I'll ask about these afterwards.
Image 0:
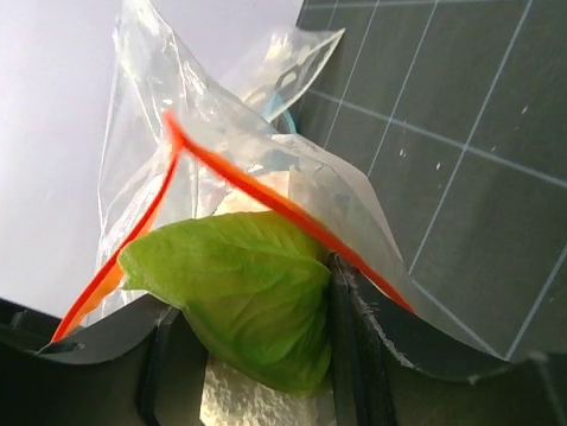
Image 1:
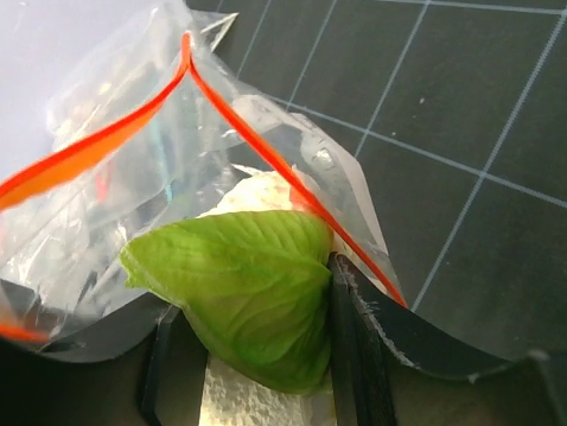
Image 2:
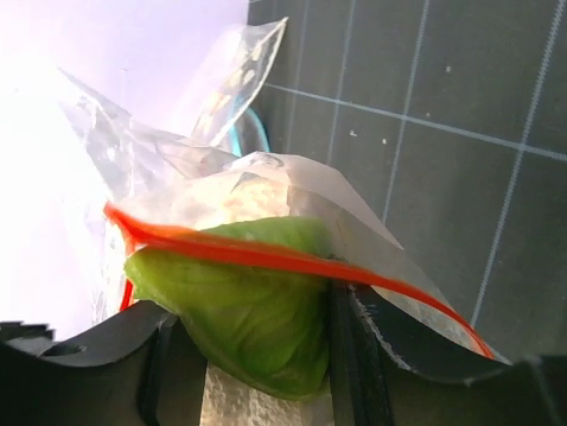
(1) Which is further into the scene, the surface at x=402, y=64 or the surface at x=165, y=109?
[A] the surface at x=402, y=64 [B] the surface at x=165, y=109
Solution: B
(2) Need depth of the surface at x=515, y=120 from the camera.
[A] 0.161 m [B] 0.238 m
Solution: B
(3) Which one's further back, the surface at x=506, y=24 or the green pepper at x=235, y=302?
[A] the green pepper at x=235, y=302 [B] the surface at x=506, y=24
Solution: B
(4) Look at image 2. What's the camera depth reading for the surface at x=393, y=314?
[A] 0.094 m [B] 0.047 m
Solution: A
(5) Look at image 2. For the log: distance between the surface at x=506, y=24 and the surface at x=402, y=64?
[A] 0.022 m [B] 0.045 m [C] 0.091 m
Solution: C
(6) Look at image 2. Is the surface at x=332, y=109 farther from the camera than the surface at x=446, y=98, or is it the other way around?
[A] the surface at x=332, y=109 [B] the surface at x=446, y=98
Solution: A
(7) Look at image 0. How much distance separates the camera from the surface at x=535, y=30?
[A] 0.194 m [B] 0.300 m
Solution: B
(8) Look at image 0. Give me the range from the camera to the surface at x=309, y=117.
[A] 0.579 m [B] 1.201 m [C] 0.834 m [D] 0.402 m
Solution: A
